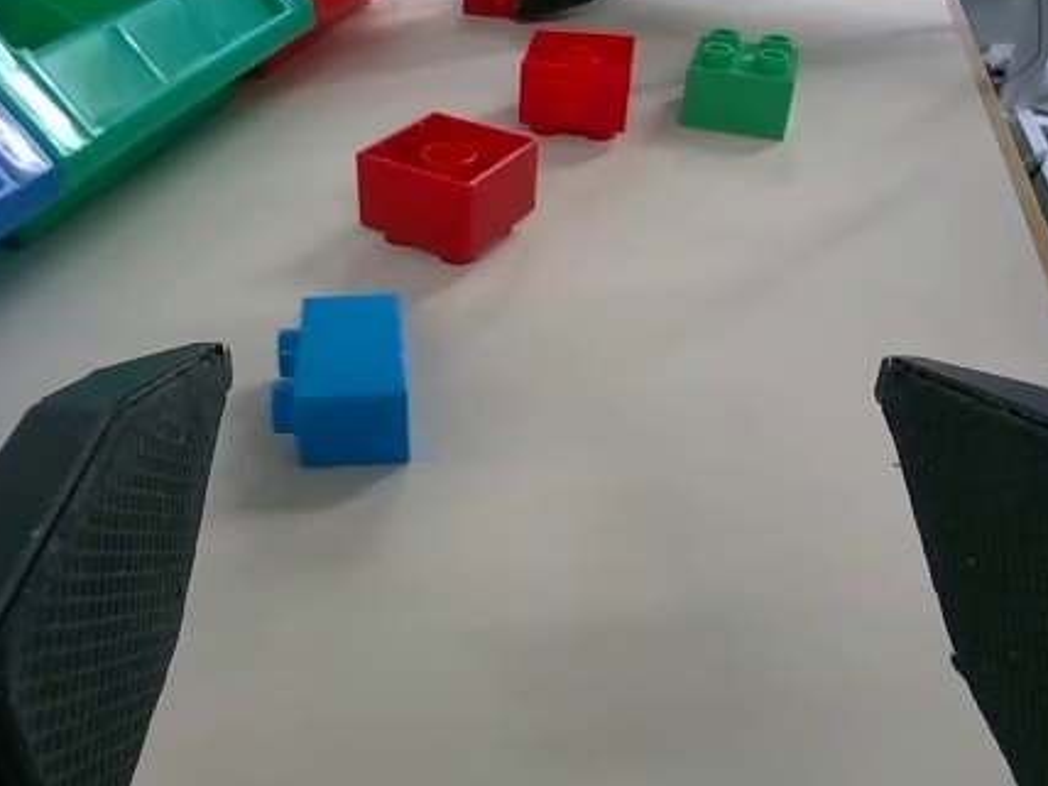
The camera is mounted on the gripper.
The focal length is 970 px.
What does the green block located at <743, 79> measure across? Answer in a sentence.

The breadth of the green block located at <743, 79> is about 31 mm.

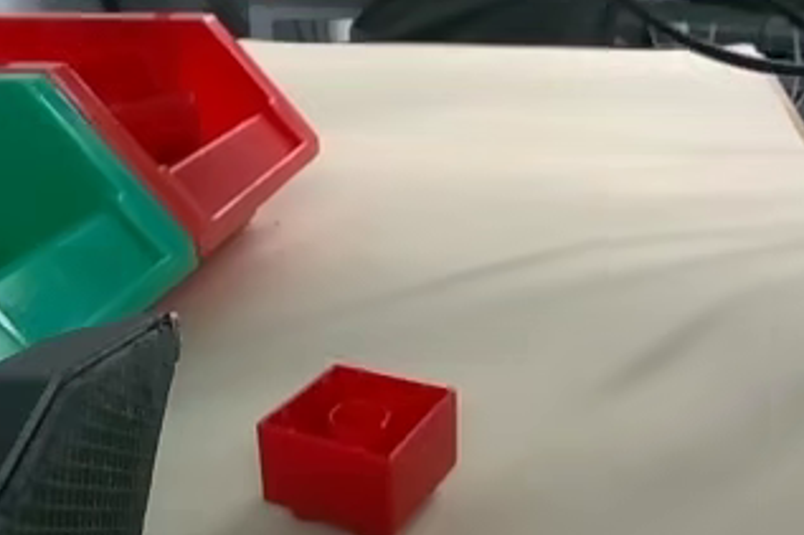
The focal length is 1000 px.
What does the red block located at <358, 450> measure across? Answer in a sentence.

The breadth of the red block located at <358, 450> is about 43 mm.

